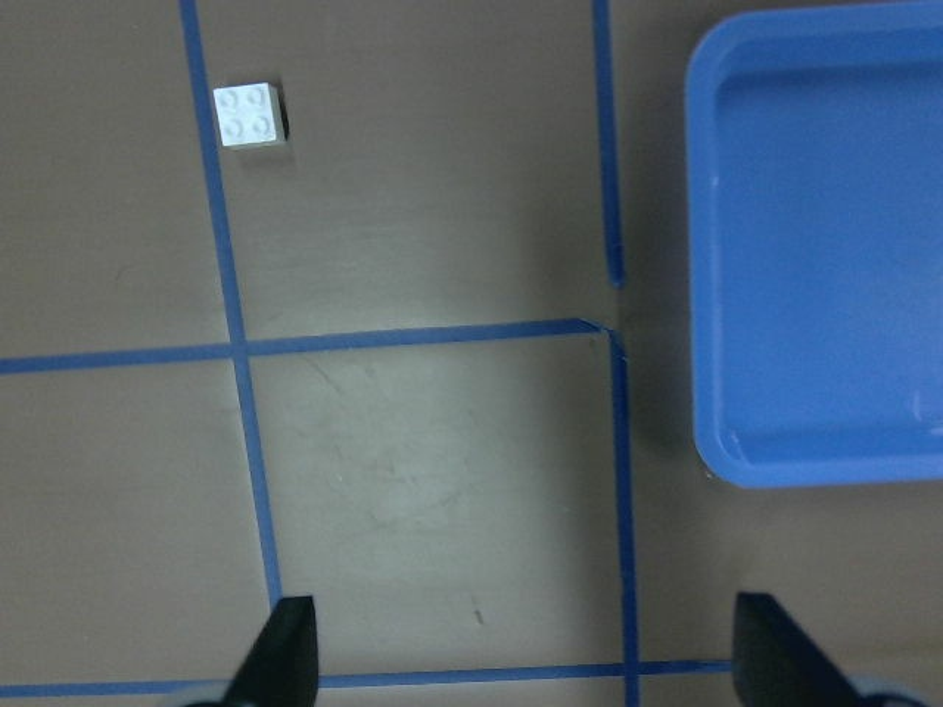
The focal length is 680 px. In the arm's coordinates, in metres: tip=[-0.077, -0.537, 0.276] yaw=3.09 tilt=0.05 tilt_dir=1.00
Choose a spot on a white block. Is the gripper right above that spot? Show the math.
White block: pixel (246, 109)
Going straight down, the gripper lands at: (508, 379)
Gap right in the image ≈ -0.147 m
Gap up in the image ≈ 0.164 m
Image right, in the arm's axes = (cos(yaw), sin(yaw)) = (cos(3.09), sin(3.09)) = (-0.999, 0.052)
Image up, in the arm's axes = (-sin(yaw), cos(yaw)) = (-0.052, -0.999)
Move = gap right × image right + gap up × image up = -0.147 × (-0.999, 0.052) + 0.164 × (-0.052, -0.999) = (0.138, -0.171) m
New position = tip + move = (-0.077, -0.537) + (0.138, -0.171) = (0.061, -0.708) m
Length of the move = √(0.138² + (-0.171)²) = 0.220 m
Lined up (within 0.02 m)? 0.220 ≥ 0.02, so no
